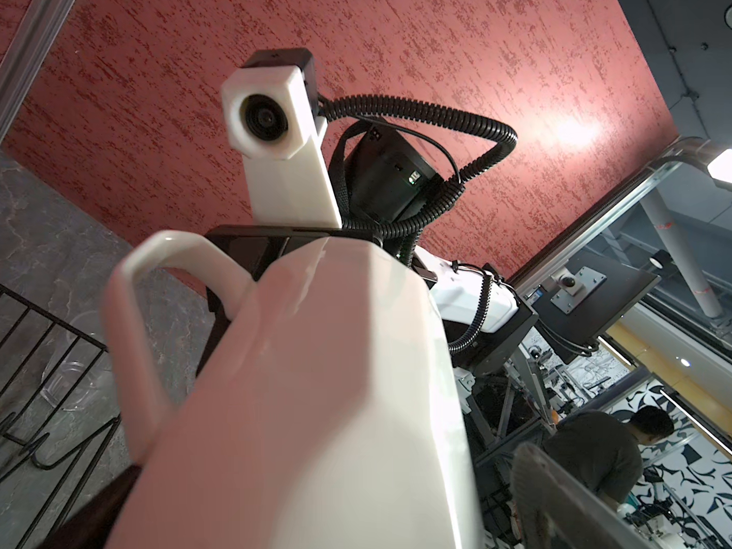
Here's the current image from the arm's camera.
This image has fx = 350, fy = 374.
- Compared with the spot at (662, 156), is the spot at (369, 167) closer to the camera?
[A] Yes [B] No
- [A] Yes
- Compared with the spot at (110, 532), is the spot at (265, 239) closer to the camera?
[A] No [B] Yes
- [A] No
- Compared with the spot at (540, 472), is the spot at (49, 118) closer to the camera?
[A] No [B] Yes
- [A] No
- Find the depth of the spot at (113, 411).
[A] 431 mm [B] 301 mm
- [A] 431 mm
